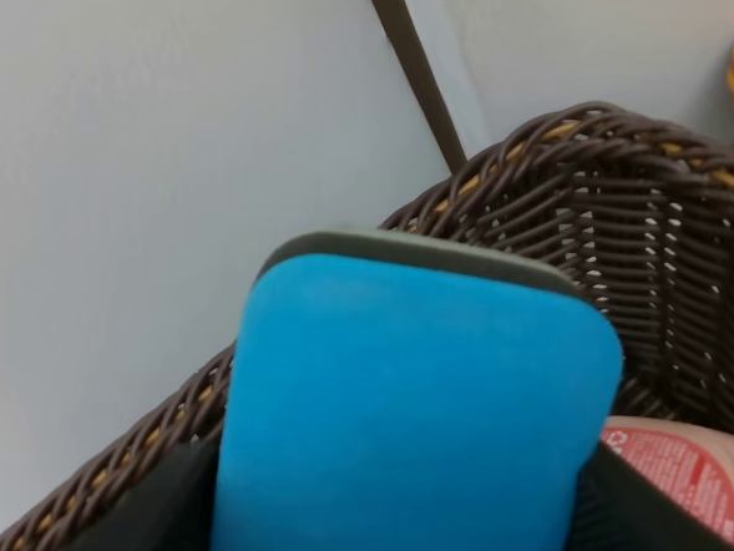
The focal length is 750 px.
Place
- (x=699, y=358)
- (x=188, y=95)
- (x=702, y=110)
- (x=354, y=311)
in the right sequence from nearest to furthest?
(x=354, y=311)
(x=188, y=95)
(x=699, y=358)
(x=702, y=110)

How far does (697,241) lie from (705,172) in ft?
0.072

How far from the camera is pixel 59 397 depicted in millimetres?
266

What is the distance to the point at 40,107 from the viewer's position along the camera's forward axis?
204 millimetres

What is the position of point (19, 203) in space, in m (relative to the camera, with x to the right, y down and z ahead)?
(-0.099, -0.020, 0.216)

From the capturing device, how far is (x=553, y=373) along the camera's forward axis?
102 mm

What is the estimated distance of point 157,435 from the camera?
0.752ft

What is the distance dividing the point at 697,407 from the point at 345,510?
18.5 centimetres

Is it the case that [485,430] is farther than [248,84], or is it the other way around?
[248,84]

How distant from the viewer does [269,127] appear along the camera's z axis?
0.239m

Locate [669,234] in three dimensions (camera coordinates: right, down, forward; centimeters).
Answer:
(9.1, -1.2, 23.0)

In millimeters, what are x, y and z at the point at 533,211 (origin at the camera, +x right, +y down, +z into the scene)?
(53, -20, 239)

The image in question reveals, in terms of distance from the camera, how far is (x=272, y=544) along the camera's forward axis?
0.355 feet

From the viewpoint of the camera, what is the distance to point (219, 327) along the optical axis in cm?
28.0

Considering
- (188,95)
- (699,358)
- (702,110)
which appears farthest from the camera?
(702,110)

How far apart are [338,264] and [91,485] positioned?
16.5 cm

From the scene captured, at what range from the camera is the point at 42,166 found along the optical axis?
213 millimetres

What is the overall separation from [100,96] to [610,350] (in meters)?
0.161

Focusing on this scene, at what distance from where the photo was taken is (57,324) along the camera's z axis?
0.246 m

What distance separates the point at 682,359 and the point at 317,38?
0.157 m

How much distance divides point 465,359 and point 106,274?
17.2 centimetres

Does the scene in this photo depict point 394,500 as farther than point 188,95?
No

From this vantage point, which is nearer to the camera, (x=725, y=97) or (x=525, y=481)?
(x=525, y=481)
